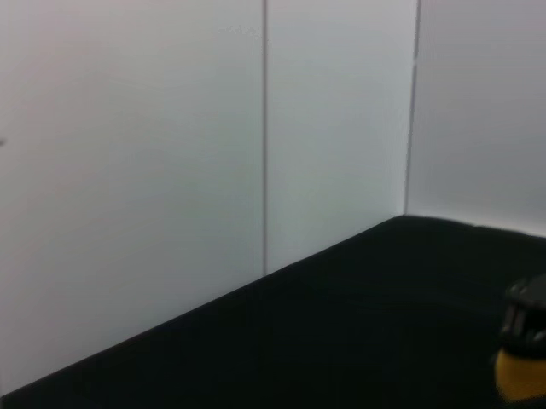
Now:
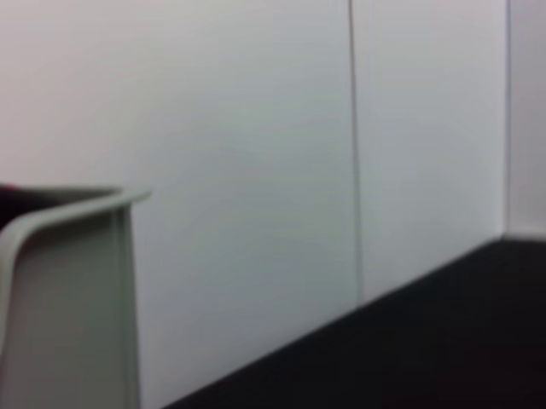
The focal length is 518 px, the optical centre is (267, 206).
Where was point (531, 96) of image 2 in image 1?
[439, 85]
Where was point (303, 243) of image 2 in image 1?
[209, 213]
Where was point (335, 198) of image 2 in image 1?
[245, 169]
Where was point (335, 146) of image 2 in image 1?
[248, 116]
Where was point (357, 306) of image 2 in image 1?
[260, 279]
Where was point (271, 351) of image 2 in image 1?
[169, 322]
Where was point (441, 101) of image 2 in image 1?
[355, 82]
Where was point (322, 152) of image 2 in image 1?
[234, 121]
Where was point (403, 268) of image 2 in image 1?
[307, 244]
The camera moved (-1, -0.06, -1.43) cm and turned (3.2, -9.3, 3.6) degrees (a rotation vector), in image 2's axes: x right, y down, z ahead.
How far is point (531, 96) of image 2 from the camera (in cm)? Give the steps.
Match in image 1: (439, 85)
Lens distortion: small
Without the rotation = (439, 85) rotated by (-3.2, 9.3, -3.6) degrees = (528, 94)
Parallax in x = 528 − 531 = -3 px, too small to triangulate
Depth by eye ≈ 91.0 cm
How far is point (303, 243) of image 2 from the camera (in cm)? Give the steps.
Match in image 1: (209, 213)
Lens distortion: small
Without the rotation = (209, 213) rotated by (-3.2, 9.3, -3.6) degrees = (295, 243)
Parallax in x = 295 − 303 = -8 px, too small to triangulate
Depth by eye ≈ 60.3 cm
